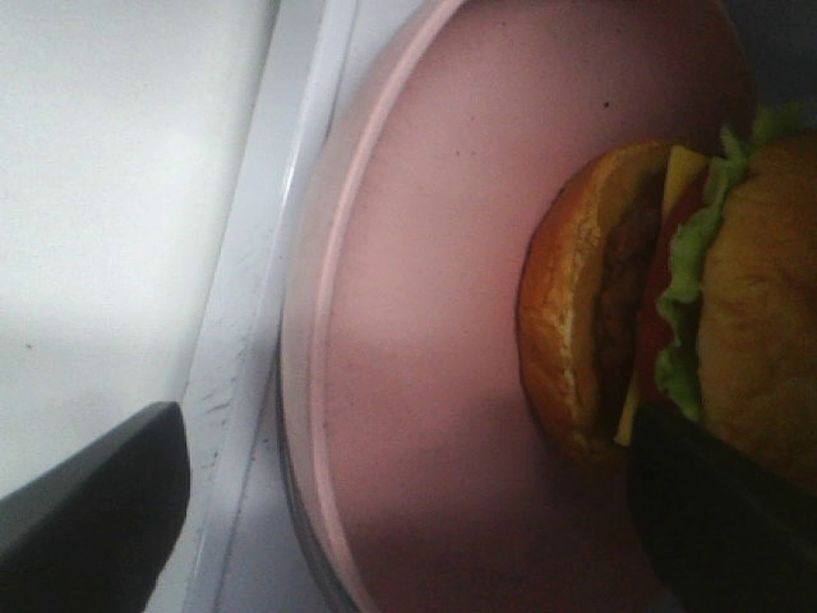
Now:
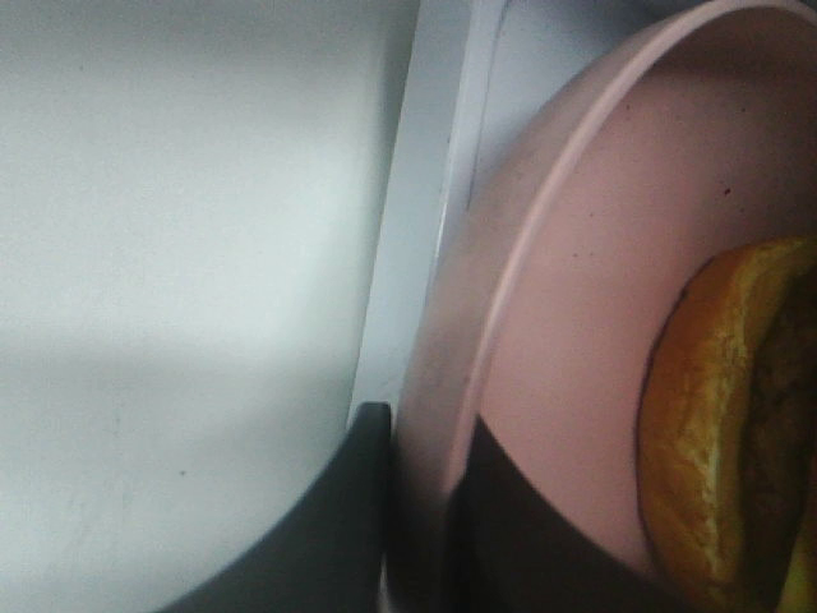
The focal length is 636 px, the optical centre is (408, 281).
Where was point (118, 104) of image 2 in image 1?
out of view
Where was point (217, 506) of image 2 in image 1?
[74, 383]
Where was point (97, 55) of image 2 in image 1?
out of view
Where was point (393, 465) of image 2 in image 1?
on the gripper
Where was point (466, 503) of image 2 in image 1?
on the gripper
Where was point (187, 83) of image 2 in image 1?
out of view
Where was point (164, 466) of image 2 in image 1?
[15, 337]
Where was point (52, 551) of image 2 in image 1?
out of view
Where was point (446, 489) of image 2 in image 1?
on the gripper
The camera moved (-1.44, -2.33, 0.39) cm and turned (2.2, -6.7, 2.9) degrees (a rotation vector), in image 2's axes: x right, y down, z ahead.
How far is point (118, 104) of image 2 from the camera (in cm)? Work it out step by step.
Match in image 1: out of view, so can't triangulate
Estimated depth ≈ 15.8 cm
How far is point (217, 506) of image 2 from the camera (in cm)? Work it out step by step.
Match in image 1: (74, 383)
Lens distortion: small
Corrected for the turn = (74, 383) rotated by (-2.2, 6.7, -2.9) degrees = (168, 417)
Parallax in y = 417 − 506 = -89 px
Pixels from centre = 417 − 281 = 136 px
Depth = (focal length × move down − pixels from centre × move ahead) / parallax = (636 × (-2.33) − 136 × 0.39) / (-89) = (-1481.88 − 53.04) / (-89) = -1534.92 / (-89) = 17.2 cm
